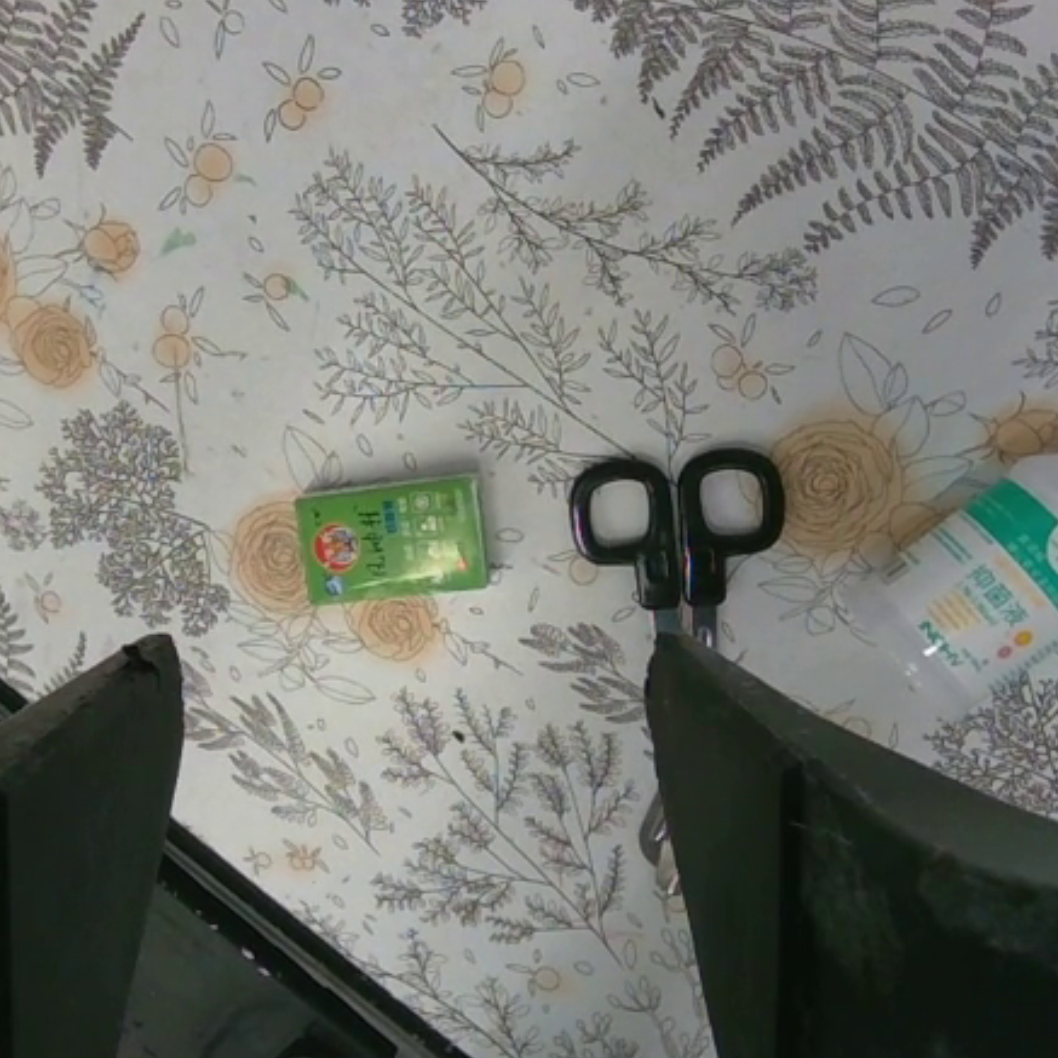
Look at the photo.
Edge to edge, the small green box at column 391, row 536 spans 3.5 centimeters.
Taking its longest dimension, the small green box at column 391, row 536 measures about 5.7 centimeters.
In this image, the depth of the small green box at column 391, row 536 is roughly 32.4 centimeters.
